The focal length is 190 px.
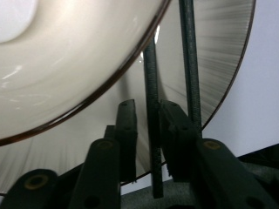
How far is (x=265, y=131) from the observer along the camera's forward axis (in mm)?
163

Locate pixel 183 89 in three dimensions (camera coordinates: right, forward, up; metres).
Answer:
(0.028, 0.125, 0.010)

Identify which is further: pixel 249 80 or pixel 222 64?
pixel 249 80

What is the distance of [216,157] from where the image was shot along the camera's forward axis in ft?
0.211

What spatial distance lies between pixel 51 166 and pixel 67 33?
0.252 feet

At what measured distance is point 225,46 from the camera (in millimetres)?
101

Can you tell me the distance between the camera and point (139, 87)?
0.120 meters

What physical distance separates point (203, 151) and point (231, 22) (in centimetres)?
6.9

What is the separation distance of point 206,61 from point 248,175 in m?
0.060

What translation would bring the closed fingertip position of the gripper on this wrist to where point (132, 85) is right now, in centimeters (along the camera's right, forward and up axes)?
(-0.8, 0.6, 1.8)

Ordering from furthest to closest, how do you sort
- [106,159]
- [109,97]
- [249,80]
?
1. [249,80]
2. [109,97]
3. [106,159]

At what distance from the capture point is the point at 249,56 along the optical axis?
0.443ft

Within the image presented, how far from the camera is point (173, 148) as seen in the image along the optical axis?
0.245 ft

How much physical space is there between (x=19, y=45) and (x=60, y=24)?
0.020 meters

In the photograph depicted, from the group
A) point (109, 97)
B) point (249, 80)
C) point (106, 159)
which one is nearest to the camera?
point (106, 159)

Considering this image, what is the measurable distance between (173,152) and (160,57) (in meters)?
0.063

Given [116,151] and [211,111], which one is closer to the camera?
[116,151]

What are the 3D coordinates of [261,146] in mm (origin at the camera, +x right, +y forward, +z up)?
(104, 167, -36)

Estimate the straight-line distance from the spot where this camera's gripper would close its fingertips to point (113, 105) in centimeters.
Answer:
2.2

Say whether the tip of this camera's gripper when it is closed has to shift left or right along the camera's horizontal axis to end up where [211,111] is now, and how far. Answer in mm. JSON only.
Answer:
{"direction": "right", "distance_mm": 32}

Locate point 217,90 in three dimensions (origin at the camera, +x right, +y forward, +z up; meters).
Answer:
(0.042, 0.106, 0.007)

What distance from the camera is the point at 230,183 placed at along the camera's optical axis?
53 mm

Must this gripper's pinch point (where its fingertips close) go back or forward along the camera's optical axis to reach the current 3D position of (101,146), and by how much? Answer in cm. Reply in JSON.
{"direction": "back", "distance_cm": 4.4}

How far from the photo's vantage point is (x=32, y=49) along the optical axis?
0.268ft

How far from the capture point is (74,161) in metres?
0.114

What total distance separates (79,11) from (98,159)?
0.206ft
